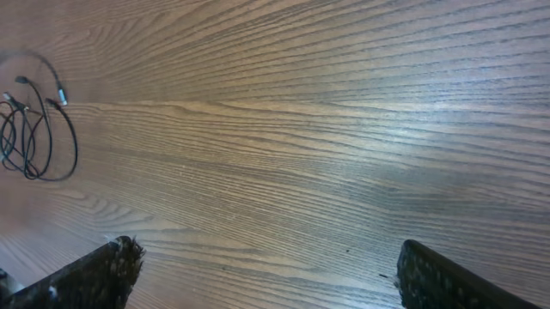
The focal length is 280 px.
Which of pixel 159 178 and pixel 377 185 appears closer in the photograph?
pixel 377 185

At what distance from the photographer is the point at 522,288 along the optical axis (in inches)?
7.79

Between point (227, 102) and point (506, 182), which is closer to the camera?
point (506, 182)

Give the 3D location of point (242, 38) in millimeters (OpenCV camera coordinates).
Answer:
(-33, -128, 310)

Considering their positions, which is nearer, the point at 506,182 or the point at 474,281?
the point at 474,281

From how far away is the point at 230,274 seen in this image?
333 mm

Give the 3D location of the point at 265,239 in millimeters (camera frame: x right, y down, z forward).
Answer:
(-8, 94, 306)

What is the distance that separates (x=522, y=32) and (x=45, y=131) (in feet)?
2.421

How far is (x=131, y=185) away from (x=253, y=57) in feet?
0.906

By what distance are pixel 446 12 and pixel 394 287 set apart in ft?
0.754

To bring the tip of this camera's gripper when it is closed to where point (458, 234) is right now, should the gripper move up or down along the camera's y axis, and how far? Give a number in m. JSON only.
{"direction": "down", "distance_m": 0.029}

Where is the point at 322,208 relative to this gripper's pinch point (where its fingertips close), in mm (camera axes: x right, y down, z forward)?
(49, 19, 176)

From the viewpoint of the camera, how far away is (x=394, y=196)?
238 mm

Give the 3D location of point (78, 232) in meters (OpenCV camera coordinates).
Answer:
(-0.359, 0.147, 0.511)

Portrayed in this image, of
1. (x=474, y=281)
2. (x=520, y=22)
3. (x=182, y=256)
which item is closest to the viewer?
(x=474, y=281)

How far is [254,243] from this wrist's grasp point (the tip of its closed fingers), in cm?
22.9

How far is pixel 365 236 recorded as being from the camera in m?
0.251

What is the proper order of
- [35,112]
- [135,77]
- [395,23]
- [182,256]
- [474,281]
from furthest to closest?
[35,112] → [135,77] → [182,256] → [395,23] → [474,281]

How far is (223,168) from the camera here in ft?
1.088

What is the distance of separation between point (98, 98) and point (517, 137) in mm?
538

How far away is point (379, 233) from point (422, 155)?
0.076 m

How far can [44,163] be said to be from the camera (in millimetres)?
570

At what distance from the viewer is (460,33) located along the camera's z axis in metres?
0.210

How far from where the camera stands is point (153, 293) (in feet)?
1.340

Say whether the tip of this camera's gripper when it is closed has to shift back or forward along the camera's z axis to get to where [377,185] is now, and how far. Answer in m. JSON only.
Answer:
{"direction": "forward", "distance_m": 0.150}

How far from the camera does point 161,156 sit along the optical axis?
38.6cm

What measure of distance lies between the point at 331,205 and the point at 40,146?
62.3 centimetres
